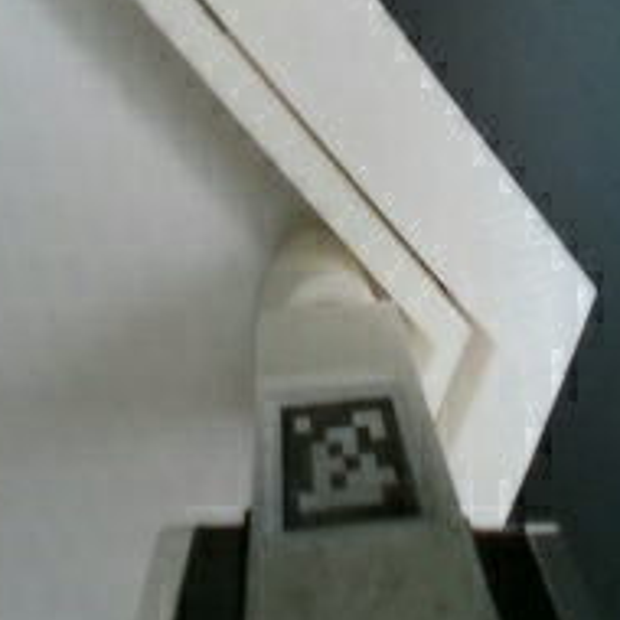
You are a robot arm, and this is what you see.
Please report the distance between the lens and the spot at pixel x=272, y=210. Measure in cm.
Roughly 14 centimeters
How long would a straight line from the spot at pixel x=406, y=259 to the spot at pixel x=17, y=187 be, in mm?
Roughly 95 millimeters
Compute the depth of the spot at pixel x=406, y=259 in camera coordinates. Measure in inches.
Roughly 5 inches
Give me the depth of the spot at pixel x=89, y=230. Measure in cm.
Roughly 13 centimeters
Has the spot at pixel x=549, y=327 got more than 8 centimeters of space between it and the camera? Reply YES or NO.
YES
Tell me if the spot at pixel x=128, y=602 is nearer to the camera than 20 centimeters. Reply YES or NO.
YES
